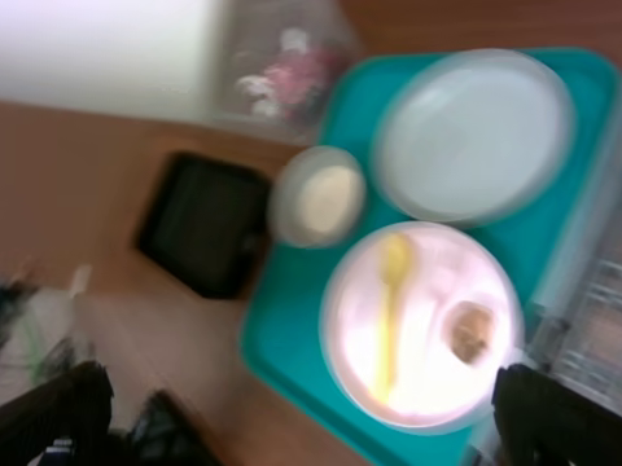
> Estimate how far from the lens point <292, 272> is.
519mm
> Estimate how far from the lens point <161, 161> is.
817mm
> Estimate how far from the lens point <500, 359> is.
341mm
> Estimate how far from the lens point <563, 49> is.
386mm
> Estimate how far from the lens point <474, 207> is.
400mm
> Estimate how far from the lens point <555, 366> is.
314mm
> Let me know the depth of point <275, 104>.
565mm
